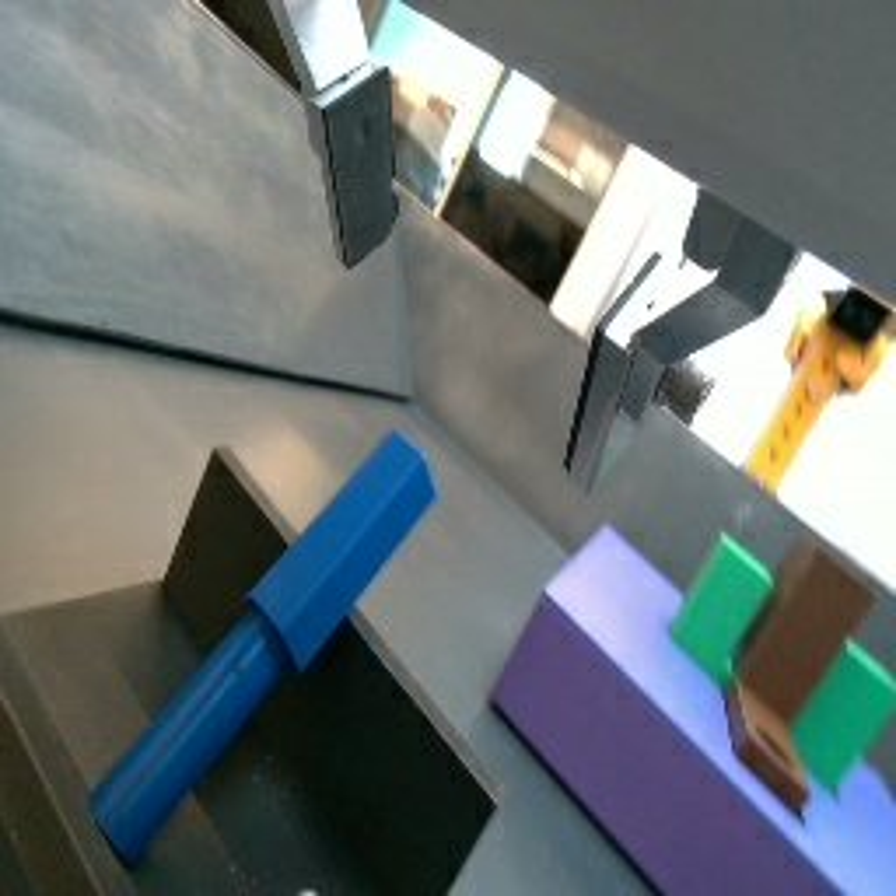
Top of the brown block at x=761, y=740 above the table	6.4 centimeters.
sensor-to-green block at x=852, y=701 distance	28.8 centimeters.
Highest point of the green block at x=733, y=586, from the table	10.5 centimeters.
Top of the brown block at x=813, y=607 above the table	12.8 centimeters.
